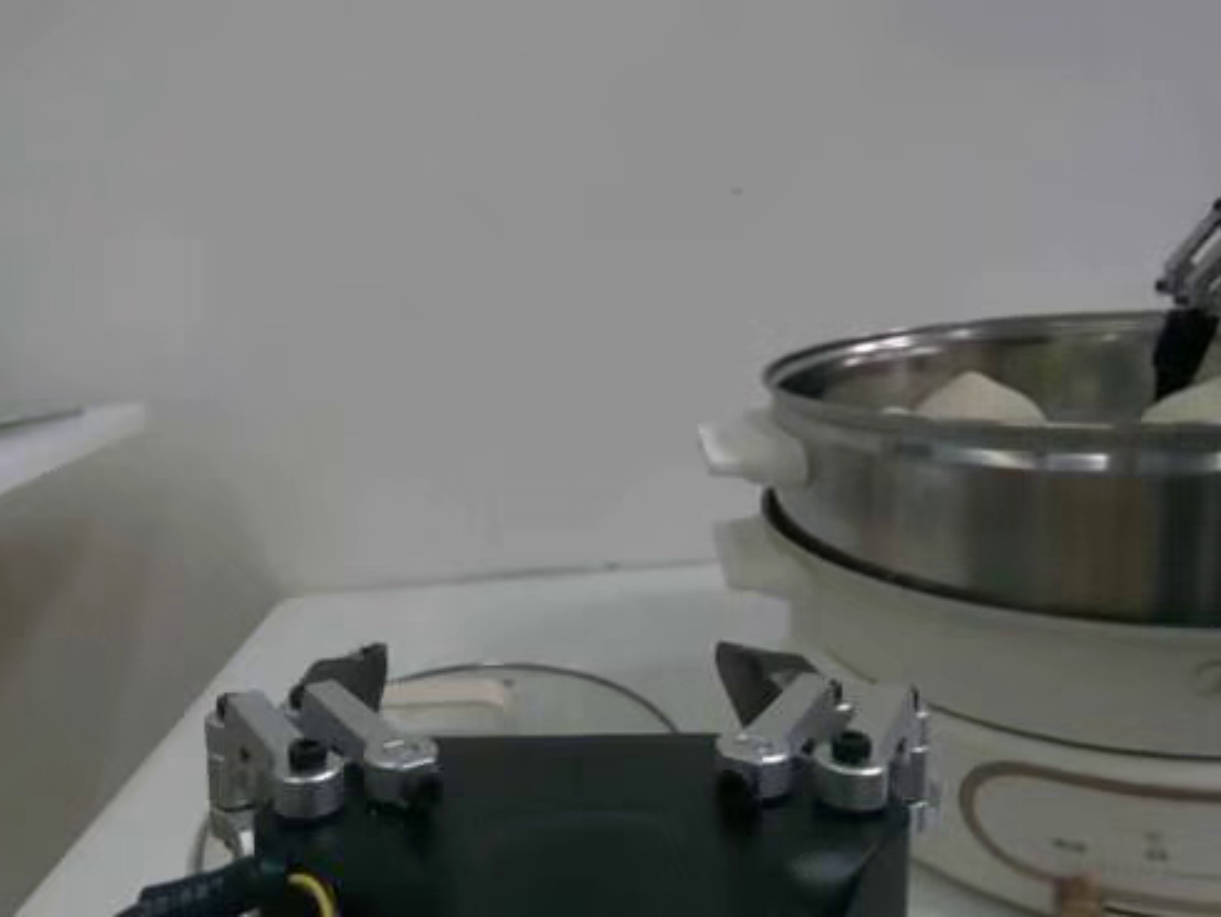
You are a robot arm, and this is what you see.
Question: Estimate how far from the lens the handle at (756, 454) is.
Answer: 38.7 centimeters.

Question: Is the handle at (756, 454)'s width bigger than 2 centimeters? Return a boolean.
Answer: True

